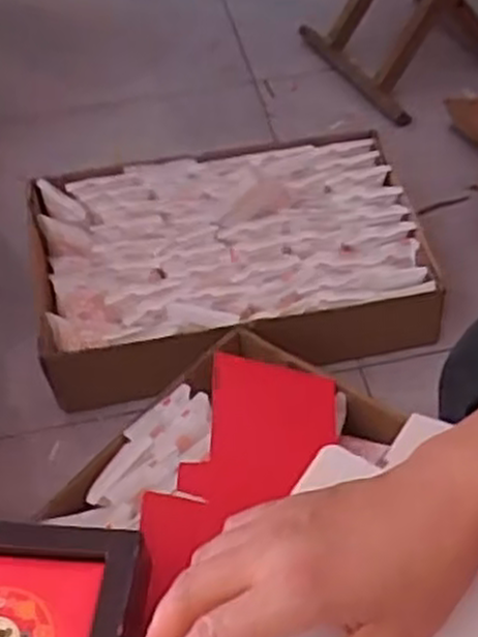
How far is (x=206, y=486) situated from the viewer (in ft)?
2.387

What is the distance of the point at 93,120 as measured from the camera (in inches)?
56.92

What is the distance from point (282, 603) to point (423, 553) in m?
0.056

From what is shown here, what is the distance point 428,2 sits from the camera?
1.311m

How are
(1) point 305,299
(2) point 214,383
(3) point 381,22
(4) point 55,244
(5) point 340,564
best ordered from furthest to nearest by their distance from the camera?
(3) point 381,22 > (4) point 55,244 > (1) point 305,299 > (2) point 214,383 > (5) point 340,564

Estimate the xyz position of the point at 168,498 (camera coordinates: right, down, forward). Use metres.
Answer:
(-0.061, 0.156, 0.697)

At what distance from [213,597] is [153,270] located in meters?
0.721

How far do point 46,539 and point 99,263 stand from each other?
1.684 ft

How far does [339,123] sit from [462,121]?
0.183 metres

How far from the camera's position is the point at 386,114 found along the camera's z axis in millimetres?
1314

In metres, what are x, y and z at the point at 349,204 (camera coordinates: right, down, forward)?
(0.141, -0.139, 1.073)

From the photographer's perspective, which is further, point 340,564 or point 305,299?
point 305,299

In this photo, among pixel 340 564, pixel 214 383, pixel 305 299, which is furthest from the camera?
pixel 305 299

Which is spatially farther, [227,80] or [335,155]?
[227,80]

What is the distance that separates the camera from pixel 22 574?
0.568 metres

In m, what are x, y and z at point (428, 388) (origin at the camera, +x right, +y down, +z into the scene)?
(0.229, 0.085, 0.976)

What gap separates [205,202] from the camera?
1.080 m

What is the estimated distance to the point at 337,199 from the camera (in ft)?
3.545

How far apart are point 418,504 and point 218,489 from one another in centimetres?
44.4

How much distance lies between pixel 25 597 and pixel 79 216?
616mm

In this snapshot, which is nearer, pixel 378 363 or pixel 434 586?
pixel 434 586

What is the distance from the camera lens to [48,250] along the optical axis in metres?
1.074

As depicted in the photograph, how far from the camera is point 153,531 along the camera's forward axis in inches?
26.80
